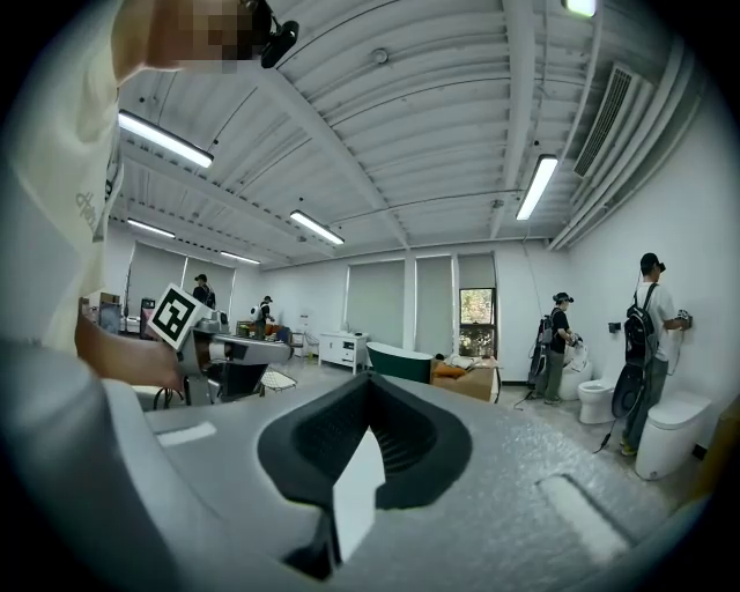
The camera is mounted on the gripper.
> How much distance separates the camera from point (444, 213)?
From the viewpoint of this photo, point (444, 213) is 2.51 m away.
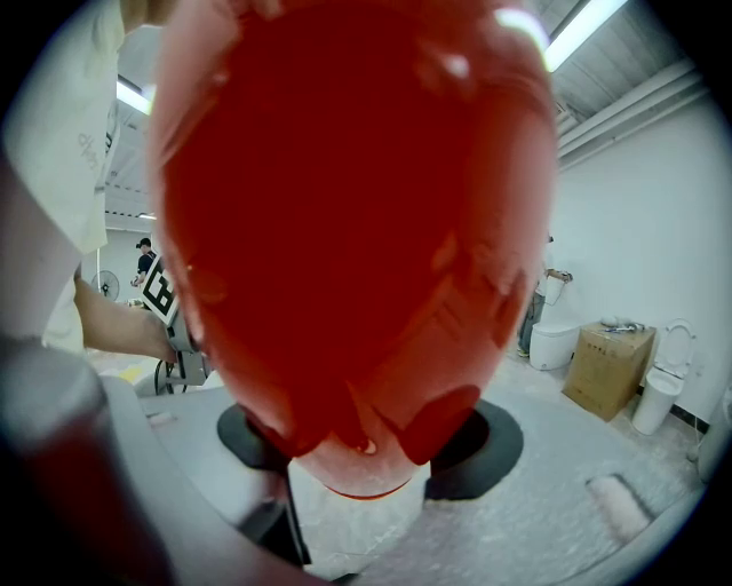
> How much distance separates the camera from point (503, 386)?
From the viewpoint of this photo, point (503, 386) is 1.29 m away.
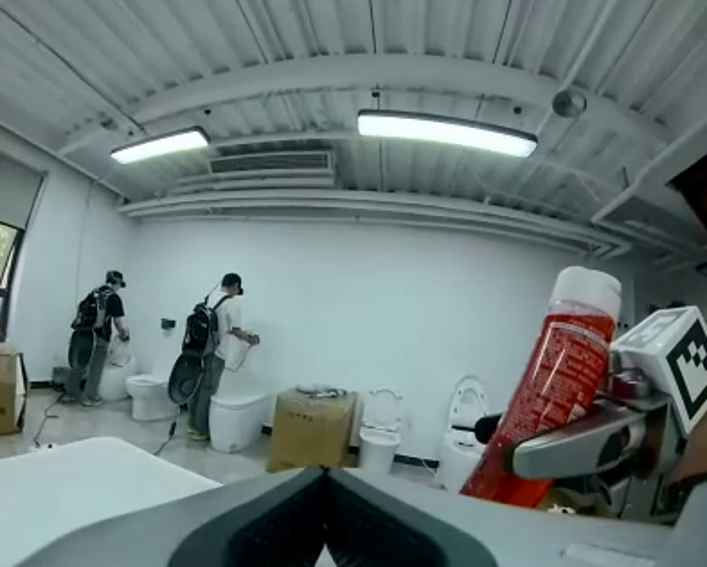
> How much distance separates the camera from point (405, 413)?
From the viewpoint of this photo, point (405, 413) is 2.45 m away.
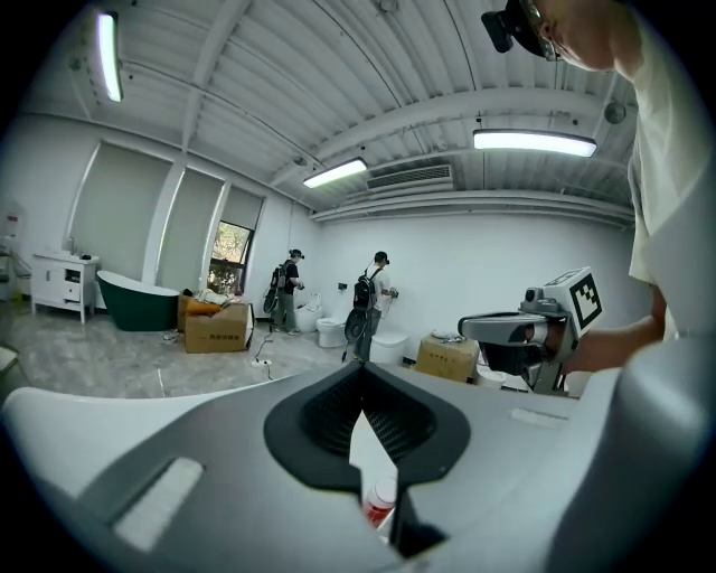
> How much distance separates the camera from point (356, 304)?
From the viewpoint of this photo, point (356, 304) is 2.22 m away.
